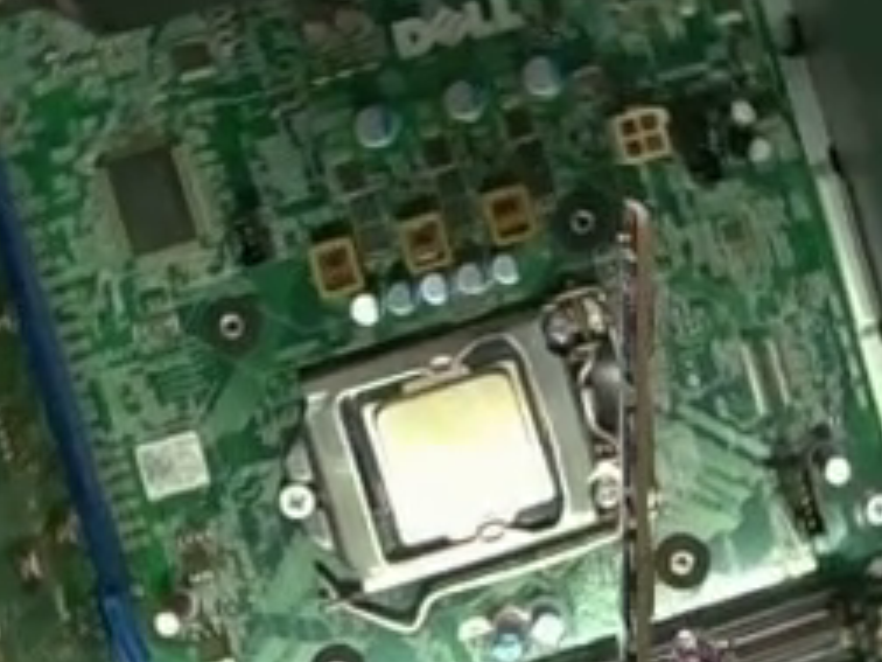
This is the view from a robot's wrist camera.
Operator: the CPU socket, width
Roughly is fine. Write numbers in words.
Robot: Fifty-seven millimetres
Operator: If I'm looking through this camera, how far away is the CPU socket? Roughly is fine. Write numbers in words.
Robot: Two hundred eighty-two millimetres
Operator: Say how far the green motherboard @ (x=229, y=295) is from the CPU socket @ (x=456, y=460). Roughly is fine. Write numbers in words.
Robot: Fifty-seven millimetres
